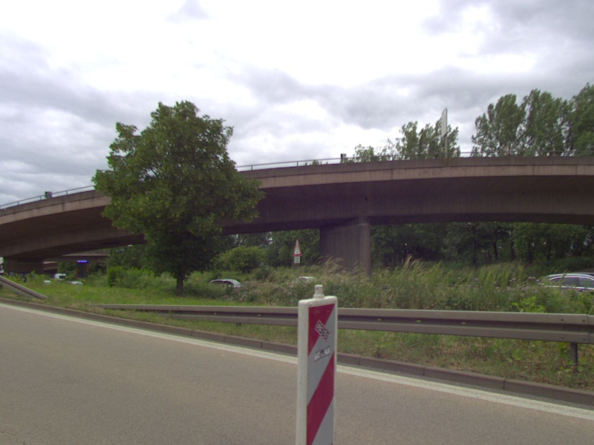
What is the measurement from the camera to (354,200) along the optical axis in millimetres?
34763

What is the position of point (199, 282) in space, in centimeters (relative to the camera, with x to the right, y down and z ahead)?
(-438, 268, 2276)

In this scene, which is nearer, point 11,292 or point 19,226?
point 11,292

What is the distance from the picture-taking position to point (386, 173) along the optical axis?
100 feet

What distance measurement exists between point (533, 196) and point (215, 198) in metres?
25.1

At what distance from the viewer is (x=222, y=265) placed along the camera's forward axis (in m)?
20.2

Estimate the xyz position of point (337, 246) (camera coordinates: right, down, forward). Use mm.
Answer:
(3023, 1690, 36186)

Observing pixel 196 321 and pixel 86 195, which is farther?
pixel 86 195

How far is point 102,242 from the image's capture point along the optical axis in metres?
41.6

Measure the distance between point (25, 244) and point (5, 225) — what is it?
5633mm

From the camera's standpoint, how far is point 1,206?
41926mm

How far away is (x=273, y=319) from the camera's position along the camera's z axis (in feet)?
28.2

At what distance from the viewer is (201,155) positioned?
748 inches

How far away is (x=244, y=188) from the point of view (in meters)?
20.0

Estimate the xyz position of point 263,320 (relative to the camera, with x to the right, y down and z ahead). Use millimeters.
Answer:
(-574, 1673, 8711)

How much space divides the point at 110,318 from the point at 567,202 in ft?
111

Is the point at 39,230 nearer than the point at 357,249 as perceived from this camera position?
No

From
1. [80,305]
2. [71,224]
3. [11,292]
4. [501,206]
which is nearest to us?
[80,305]

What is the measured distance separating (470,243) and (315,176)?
29.6m

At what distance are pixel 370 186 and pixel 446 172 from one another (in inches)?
193

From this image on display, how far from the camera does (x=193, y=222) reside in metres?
19.4

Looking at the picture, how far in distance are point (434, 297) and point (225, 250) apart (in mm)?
11111

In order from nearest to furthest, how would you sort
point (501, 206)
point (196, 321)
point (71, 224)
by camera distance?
point (196, 321) → point (501, 206) → point (71, 224)
